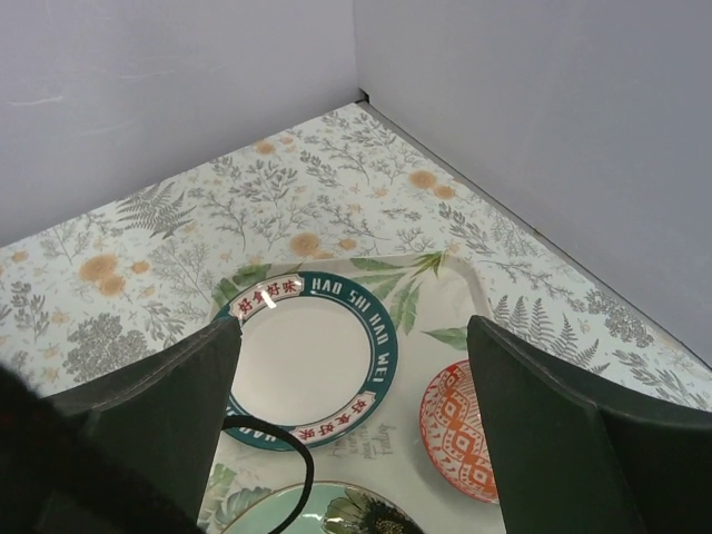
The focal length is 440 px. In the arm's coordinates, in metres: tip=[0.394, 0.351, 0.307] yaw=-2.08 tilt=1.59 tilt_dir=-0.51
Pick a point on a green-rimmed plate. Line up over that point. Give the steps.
Green-rimmed plate: pixel (317, 362)
Spot straight below the gripper: (367, 510)
Gap right in the picture ≈ -0.050 m
Gap up in the picture ≈ 0.138 m
Picture right, in the arm's axes = (cos(yaw), sin(yaw)) = (cos(-2.08), sin(-2.08)) = (-0.487, -0.873)
Picture up, in the arm's axes = (-sin(yaw), cos(yaw)) = (0.873, -0.487)
Move = gap right * picture right + gap up * picture up = -0.050 * (-0.487, -0.873) + 0.138 * (0.873, -0.487) = (0.145, -0.024) m
Goal = tip + move = (0.394, 0.351) + (0.145, -0.024) = (0.539, 0.327) m
Distance to move = sqrt(0.145^2 + (-0.024)^2) = 0.147 m
Lined up to begin with (within 0.02 m)? 0.147 >= 0.02, so no
